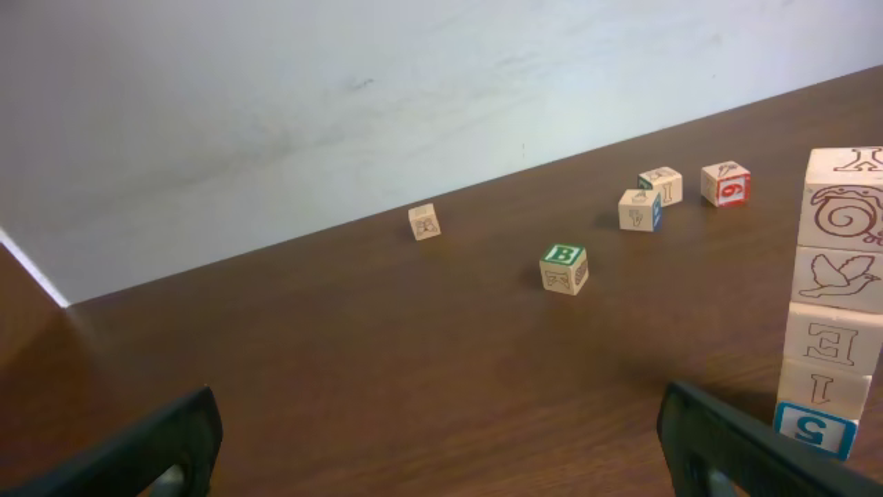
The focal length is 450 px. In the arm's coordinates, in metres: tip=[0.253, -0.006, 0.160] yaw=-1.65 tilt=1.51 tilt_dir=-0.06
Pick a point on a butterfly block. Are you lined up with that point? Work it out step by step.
Butterfly block: at (562, 262)
Where the gripper would land if lowered vertically: below the picture
Offset right in the picture ≈ 0.065 m
Offset up in the picture ≈ 0.251 m
Picture right, in the arm's axes = (cos(yaw), sin(yaw)) = (cos(-1.65), sin(-1.65)) = (-0.079, -0.997)
Picture up, in the arm's axes = (-sin(yaw), cos(yaw)) = (0.997, -0.079)
Move = offset right · picture right + offset up · picture up = 0.065 · (-0.079, -0.997) + 0.251 · (0.997, -0.079) = (0.245, -0.085) m
New position = tip + move = (0.253, -0.006) + (0.245, -0.085) = (0.498, -0.091) m
Length of the move = √(0.245² + (-0.085)²) = 0.259 m
Lined up (within 0.02 m)? 0.259 ≥ 0.02, so no
